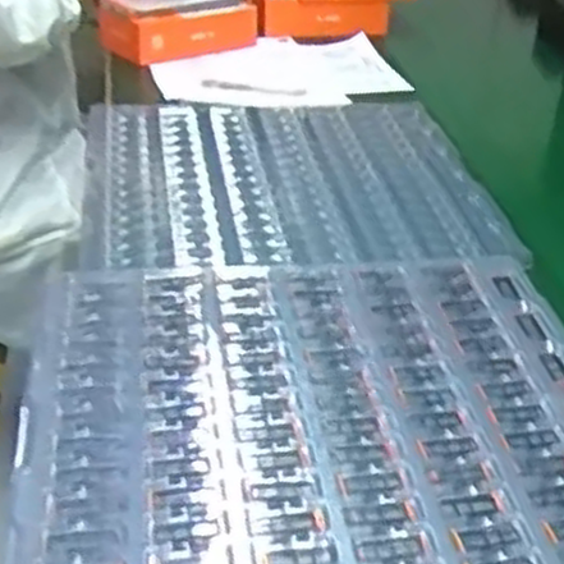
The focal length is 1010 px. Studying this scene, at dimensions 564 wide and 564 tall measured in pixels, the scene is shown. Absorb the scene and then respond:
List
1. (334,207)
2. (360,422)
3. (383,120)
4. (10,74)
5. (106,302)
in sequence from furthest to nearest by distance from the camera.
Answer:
(10,74) > (383,120) > (334,207) > (106,302) > (360,422)

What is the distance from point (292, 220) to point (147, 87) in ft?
1.921

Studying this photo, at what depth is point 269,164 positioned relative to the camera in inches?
43.17

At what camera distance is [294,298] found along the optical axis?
0.812 meters

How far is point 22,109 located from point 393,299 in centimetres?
78.0

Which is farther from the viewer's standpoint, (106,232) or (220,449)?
(106,232)

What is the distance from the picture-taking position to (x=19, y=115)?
1403 mm

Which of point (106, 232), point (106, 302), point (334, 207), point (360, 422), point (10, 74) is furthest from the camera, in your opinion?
point (10, 74)

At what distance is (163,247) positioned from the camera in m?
0.880

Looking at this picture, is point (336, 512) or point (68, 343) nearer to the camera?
point (336, 512)

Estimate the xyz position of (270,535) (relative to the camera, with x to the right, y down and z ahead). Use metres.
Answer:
(-0.006, 0.144, 0.576)

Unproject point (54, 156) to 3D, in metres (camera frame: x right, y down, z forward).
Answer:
(-0.328, -0.182, 1.506)

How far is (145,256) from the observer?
2.836 ft

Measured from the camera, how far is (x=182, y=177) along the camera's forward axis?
3.371 feet

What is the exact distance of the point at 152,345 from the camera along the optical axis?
0.747 m

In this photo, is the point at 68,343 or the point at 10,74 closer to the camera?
the point at 68,343

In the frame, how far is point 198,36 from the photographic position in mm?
1446

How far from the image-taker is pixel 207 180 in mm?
1034

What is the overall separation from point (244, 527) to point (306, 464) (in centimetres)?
6.8

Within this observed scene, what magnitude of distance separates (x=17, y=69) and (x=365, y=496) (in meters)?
0.924

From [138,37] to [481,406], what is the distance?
886mm

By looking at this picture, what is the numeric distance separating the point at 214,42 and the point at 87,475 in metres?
0.957

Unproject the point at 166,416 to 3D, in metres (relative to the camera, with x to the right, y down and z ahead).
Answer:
(-0.074, 0.088, 0.670)
